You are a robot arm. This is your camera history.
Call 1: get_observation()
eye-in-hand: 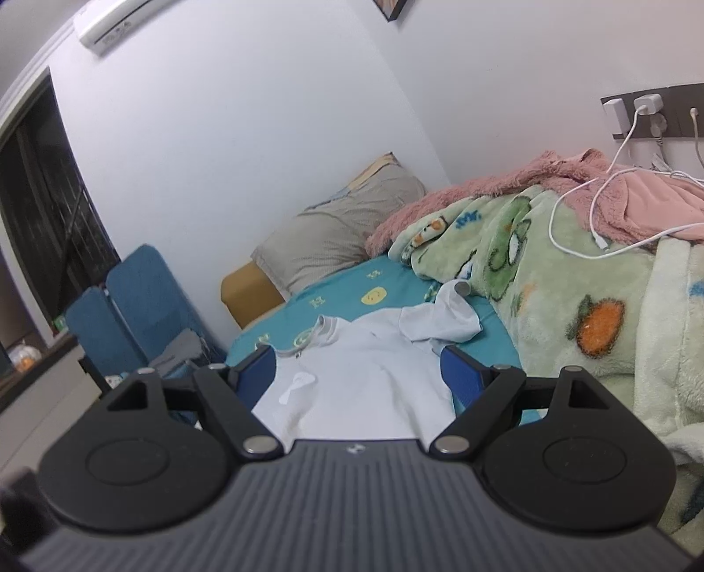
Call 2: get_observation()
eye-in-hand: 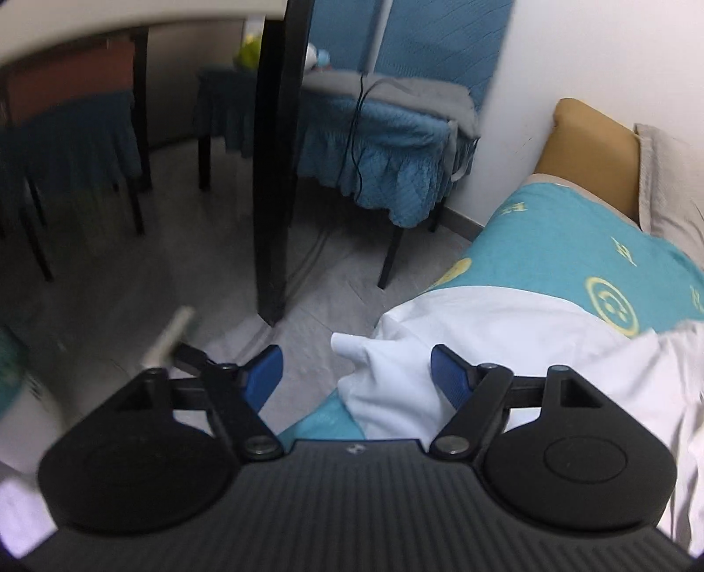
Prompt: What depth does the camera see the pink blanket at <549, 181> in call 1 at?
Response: 0.469 m.

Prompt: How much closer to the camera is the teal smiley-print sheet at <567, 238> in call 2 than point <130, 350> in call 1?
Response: 0.947 m.

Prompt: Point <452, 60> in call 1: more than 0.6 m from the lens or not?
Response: Yes.

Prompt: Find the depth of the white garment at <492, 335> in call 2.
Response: 0.208 m.

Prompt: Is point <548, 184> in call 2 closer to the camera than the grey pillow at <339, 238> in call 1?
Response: Yes.

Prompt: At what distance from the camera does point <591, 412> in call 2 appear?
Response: 0.057 m.

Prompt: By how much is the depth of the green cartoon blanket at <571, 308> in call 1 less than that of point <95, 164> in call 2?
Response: 0.309 m.

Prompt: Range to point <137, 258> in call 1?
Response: 1.271 m.

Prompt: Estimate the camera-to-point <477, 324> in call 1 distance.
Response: 0.491 m.

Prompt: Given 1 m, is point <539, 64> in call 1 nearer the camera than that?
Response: Yes.

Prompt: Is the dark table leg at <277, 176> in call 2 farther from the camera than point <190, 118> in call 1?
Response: No.

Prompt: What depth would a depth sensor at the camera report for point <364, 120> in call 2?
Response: 0.585 m.

